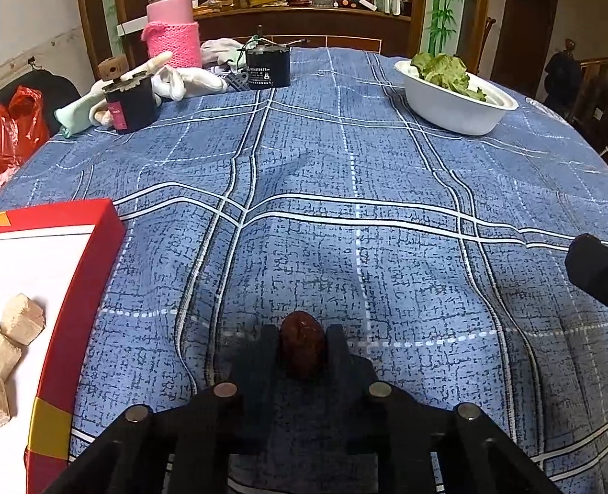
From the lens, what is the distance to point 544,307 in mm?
133

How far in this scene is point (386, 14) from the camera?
776 millimetres

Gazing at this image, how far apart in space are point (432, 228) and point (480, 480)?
148mm

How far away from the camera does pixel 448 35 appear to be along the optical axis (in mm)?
886

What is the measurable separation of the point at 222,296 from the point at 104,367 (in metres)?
0.072

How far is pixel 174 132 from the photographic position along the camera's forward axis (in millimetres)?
256

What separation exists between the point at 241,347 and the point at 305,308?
1.34 inches

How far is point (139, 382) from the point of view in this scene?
0.107 meters

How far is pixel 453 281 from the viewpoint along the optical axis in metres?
0.144

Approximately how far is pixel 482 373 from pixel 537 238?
0.130 m

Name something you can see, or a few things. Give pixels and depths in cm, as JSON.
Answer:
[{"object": "blue checked tablecloth", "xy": [364, 249], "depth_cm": 15.6}, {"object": "dark red date", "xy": [301, 346], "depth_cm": 10.9}, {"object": "red box", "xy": [71, 307], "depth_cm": 10.6}]

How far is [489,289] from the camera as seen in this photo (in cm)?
14.3

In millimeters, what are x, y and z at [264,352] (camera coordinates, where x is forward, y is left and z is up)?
(97, 14, -36)

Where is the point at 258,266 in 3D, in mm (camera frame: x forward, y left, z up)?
(146, 23, -10)

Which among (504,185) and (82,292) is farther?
(504,185)

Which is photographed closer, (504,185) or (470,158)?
(504,185)

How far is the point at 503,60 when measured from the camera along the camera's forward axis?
2917 millimetres

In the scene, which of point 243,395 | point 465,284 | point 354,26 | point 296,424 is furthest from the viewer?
point 354,26
